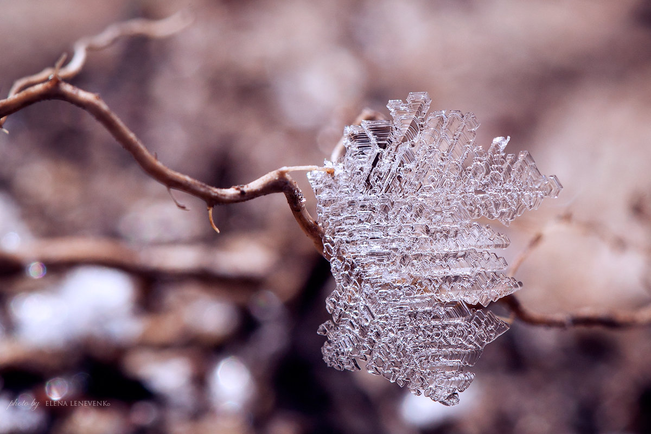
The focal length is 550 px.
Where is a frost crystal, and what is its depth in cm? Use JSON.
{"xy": [419, 243], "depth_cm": 3.8}
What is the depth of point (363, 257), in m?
0.037
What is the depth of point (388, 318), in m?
0.038
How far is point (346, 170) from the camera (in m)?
0.037
